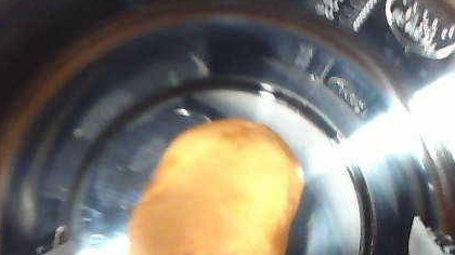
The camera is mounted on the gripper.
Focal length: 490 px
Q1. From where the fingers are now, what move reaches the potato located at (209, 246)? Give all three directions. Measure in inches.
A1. left 0.4 inches / down 0.5 inches / forward 0.8 inches

